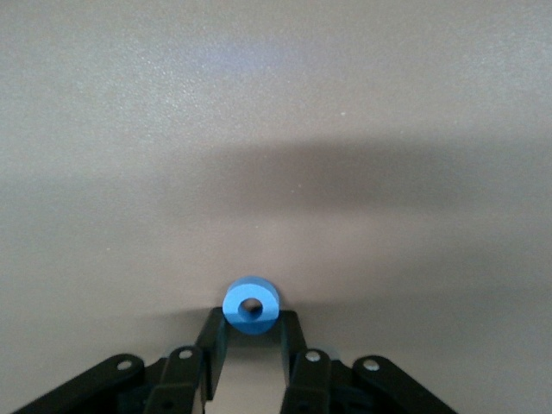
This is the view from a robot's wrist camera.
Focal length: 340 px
Input: Tell me which of the point at <382, 354> and the point at <288, 361> sits nearer to the lens. Tell me briefly.
Output: Should be the point at <288, 361>.
Input: depth of the point at <367, 51>
Tell me briefly.
Output: Close to 0.131 meters.
Input: which one closer to camera, the point at <348, 121> or the point at <331, 332>? Tell me briefly.
Output: the point at <348, 121>
Input: Taking 0.21 meters as the threshold, is the point at <334, 343> beyond it from the camera?
Output: no
Input: Say the depth of the point at <465, 34>. Tell me briefly.
Output: It's about 0.128 meters away.
